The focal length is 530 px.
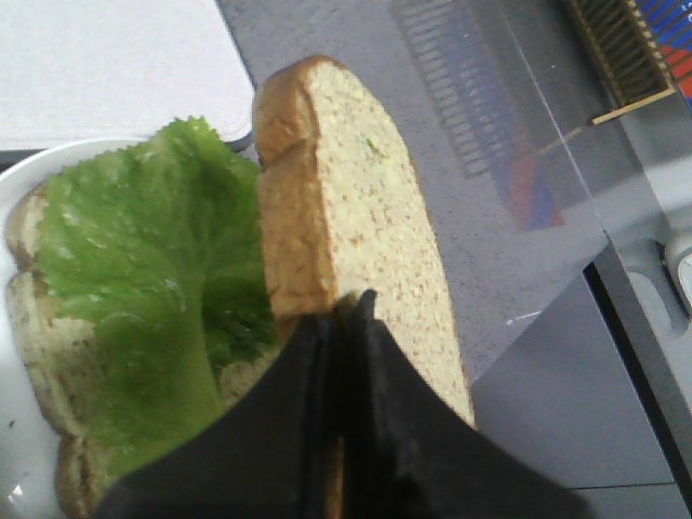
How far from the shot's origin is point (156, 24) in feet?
0.96

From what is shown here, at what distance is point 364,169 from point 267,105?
3.4 cm

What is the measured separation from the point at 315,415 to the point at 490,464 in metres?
0.03

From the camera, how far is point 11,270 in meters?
0.19

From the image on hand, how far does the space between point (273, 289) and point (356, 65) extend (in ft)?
1.22

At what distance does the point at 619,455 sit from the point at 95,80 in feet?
3.21

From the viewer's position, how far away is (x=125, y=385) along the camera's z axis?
17.8cm

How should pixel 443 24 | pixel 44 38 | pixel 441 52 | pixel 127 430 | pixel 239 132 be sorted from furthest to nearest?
pixel 443 24, pixel 441 52, pixel 239 132, pixel 44 38, pixel 127 430

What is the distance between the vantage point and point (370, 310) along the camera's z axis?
0.403 ft

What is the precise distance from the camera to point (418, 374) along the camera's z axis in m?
0.10

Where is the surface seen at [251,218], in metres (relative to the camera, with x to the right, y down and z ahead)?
(-0.043, -0.008, 0.241)

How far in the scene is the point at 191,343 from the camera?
193 mm

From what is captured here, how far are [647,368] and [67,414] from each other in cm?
92.9

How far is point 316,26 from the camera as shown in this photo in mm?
435

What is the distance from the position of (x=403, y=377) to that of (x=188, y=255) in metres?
0.14

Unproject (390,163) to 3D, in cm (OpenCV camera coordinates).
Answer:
(1.5, -2.4, 18.0)

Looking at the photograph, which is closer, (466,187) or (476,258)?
(476,258)

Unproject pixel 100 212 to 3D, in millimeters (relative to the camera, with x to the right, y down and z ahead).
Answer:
(-91, -9, 197)

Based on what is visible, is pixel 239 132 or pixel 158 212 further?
pixel 239 132

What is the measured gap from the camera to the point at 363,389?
0.10 metres

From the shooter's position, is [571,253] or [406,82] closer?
[406,82]

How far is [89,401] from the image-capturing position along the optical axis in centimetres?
17.5

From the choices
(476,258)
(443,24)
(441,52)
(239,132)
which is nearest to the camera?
(239,132)
